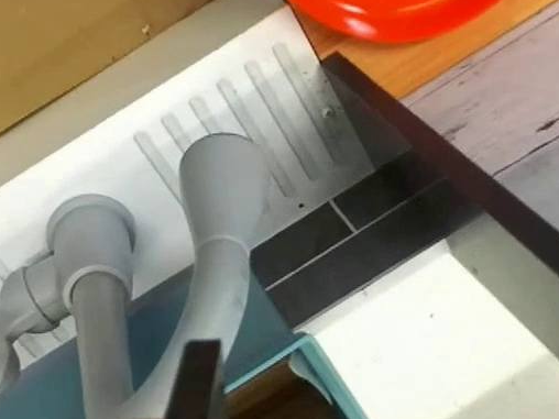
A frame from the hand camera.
Along the camera's viewing axis, the spot at (429, 182) is 13.8 in out.
Comparing how far the spot at (139, 162) and the spot at (496, 129) are from the camera, the farther is the spot at (139, 162).
Ranking the spot at (241, 337) and the spot at (379, 34) by depth, the farther comes out as the spot at (379, 34).
The spot at (464, 25) lies at a distance from the spot at (429, 182) of about 5.6 in.
The camera sees the spot at (42, 374) at a depth of 17.9 in.
From the spot at (42, 374) to the spot at (241, 337) it is 6.3 in.
The camera sees the spot at (464, 25) at a depth of 17.9 in.
